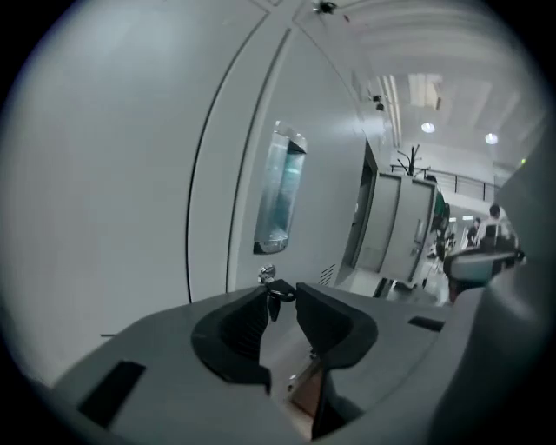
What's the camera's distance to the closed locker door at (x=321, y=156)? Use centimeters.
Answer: 14.7 centimeters
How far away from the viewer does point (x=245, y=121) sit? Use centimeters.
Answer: 7.8 centimeters
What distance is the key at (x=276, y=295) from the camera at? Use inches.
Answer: 3.7 inches
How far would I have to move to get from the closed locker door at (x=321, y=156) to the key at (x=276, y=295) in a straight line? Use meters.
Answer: 0.157 meters
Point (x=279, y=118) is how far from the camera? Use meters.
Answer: 0.095 meters
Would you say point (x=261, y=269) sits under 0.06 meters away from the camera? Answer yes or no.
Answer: no
